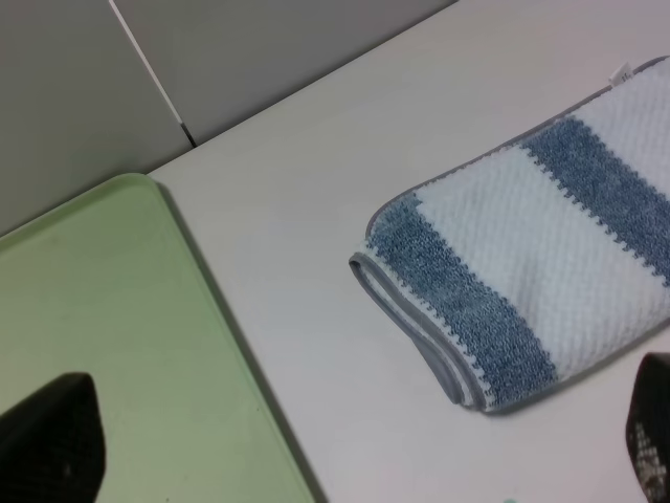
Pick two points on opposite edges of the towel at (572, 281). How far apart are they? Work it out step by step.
True size ≈ 16.9 cm
Endpoints: (501, 147), (611, 355)
Apparent size = √((611 − 501)² + (355 − 147)²) = 235 px
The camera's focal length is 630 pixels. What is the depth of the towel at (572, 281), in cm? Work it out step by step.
Distance = focal length × true size / apparent size = 630 × 16.9 / 235 = 45.3 cm
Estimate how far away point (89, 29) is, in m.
0.510
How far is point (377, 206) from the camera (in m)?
0.544
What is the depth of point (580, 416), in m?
0.407
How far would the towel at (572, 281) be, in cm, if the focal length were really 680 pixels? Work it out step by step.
Distance = focal length × true size / apparent size = 680 × 16.9 / 235 = 48.9 cm
